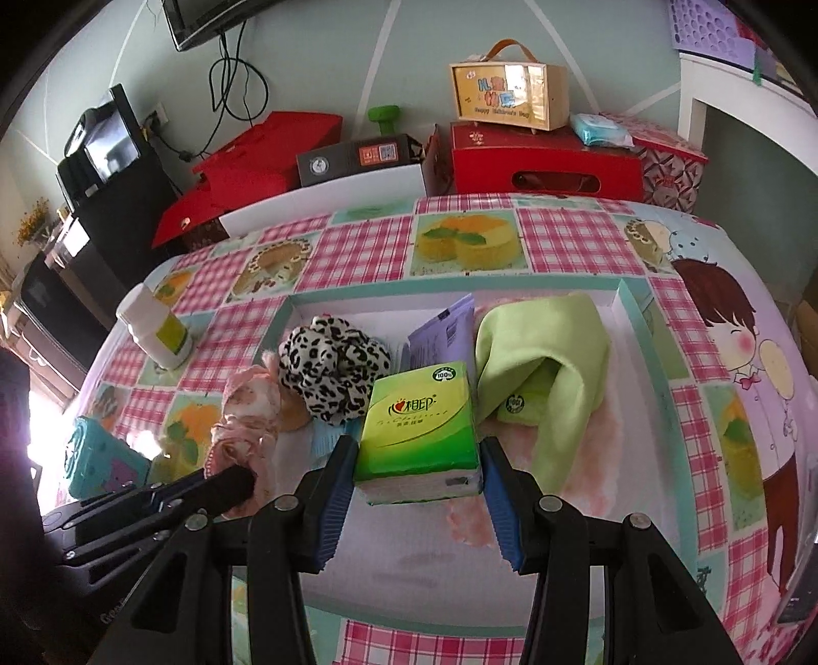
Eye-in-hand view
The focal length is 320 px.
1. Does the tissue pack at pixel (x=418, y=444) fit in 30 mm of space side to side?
No
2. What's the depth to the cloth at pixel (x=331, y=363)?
Approx. 177 mm
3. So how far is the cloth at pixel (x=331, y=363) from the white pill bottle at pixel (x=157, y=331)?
Approx. 255 mm
